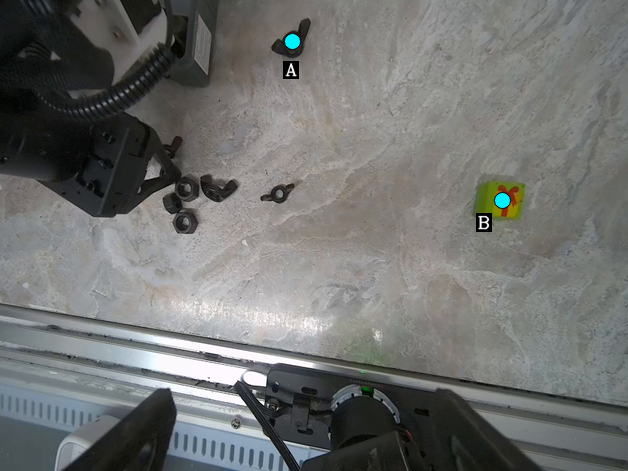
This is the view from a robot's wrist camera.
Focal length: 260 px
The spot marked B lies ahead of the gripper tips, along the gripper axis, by 15.9 cm.
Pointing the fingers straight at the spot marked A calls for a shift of 1.4 cm left and 14.2 cm up.
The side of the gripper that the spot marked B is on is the right.
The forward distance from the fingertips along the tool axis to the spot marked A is 25.3 cm.
